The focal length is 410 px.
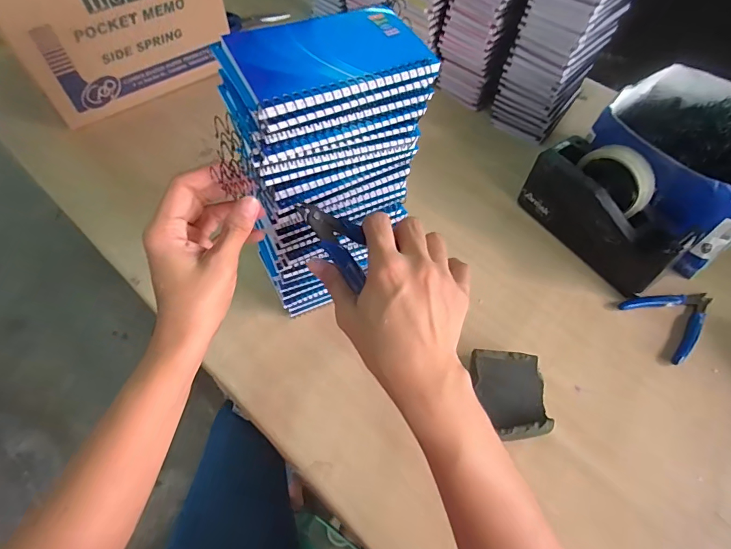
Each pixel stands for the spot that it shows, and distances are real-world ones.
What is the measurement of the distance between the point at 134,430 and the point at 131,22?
2.133 ft

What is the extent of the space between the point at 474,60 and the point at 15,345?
6.522 ft

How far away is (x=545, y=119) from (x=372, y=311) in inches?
22.24

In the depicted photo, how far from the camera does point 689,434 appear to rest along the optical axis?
451 mm

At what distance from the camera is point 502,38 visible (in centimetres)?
65.3

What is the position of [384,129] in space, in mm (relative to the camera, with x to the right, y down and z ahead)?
(14, -113, 322)

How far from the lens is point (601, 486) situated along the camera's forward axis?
42.7 centimetres

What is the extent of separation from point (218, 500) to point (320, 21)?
22.53 inches

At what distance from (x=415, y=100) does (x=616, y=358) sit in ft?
1.325

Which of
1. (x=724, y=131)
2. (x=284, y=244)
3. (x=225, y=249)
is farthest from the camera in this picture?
(x=724, y=131)

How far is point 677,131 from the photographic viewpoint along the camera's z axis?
0.552 metres

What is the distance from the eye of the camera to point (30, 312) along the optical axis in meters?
1.699

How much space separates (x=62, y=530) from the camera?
275 mm

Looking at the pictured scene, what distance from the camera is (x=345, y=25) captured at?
31.0cm

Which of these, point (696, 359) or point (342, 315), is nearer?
point (342, 315)

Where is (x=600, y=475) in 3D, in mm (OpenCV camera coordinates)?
(247, 211, 433)

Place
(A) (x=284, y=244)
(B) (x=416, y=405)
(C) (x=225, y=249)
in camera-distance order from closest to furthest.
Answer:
1. (B) (x=416, y=405)
2. (C) (x=225, y=249)
3. (A) (x=284, y=244)

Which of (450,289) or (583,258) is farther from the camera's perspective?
(583,258)

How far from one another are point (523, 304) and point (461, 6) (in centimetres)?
48.3

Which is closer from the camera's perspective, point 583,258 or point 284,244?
point 284,244

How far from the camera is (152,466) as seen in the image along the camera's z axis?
31.9 cm

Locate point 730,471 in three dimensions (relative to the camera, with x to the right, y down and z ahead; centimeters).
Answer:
(38.7, 20.9, 43.8)

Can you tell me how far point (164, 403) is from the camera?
0.984 ft
